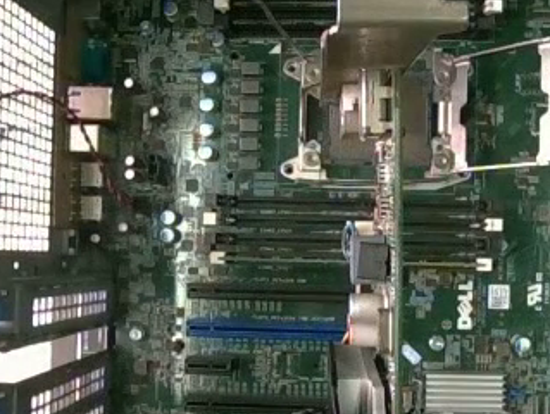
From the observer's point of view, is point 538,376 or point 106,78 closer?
point 538,376

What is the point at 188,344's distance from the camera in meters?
0.377

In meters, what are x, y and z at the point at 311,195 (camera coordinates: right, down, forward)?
(0.020, -0.006, 0.373)

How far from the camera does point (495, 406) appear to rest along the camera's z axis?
347 mm

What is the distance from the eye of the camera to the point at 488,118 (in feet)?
1.193

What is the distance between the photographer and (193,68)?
38.7 cm

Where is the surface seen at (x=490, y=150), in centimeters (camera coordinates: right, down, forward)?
(11.7, -3.0, 36.2)

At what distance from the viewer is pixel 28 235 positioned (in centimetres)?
32.8

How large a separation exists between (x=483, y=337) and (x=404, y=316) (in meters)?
0.044

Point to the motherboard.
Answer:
(295, 216)

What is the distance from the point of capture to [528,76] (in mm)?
362

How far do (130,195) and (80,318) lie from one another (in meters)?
0.077

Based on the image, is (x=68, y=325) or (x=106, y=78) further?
(x=106, y=78)

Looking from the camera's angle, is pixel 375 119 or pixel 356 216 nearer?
pixel 375 119

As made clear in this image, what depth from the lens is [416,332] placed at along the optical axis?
0.360 meters

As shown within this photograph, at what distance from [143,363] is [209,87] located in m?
0.157

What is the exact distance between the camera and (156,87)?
390 millimetres

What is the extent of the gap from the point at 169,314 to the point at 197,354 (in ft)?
0.088

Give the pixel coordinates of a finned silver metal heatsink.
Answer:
(466,413)
